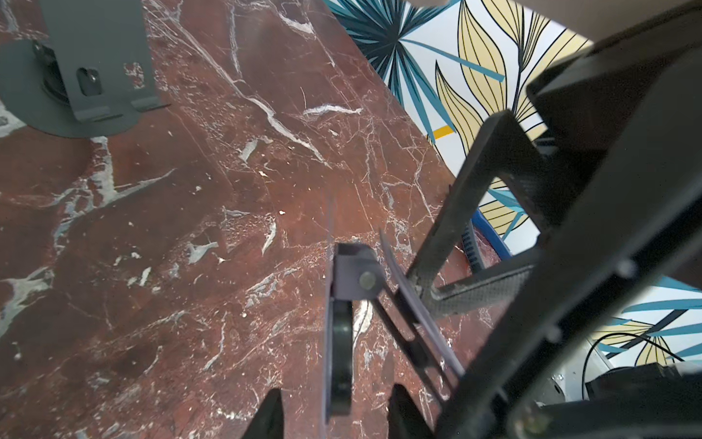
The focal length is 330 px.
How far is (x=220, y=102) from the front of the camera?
1.027 ft

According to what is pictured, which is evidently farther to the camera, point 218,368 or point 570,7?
point 218,368

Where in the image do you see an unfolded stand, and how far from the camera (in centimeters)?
[83, 49], 18.4 centimeters

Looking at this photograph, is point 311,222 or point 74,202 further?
point 311,222

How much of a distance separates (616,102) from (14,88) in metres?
0.32

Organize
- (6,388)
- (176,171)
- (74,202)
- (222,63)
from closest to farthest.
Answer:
(6,388)
(74,202)
(176,171)
(222,63)

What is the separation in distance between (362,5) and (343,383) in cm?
66.6

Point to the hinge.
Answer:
(355,271)

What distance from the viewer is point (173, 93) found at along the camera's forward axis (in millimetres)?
283

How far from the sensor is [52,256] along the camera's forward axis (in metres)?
0.18

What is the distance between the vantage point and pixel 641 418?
6.4cm

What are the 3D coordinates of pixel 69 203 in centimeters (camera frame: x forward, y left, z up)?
(19.6, 17.7, 0.9)

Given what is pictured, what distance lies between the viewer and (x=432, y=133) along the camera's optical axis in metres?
0.63

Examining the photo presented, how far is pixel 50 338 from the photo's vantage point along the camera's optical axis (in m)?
0.16

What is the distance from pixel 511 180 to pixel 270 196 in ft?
0.73

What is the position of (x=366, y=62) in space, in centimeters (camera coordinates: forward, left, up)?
(57.3, -2.5, 25.9)

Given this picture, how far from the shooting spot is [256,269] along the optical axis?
25.9 centimetres

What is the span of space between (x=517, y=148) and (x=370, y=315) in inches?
8.92

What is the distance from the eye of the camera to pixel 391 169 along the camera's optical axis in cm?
46.4
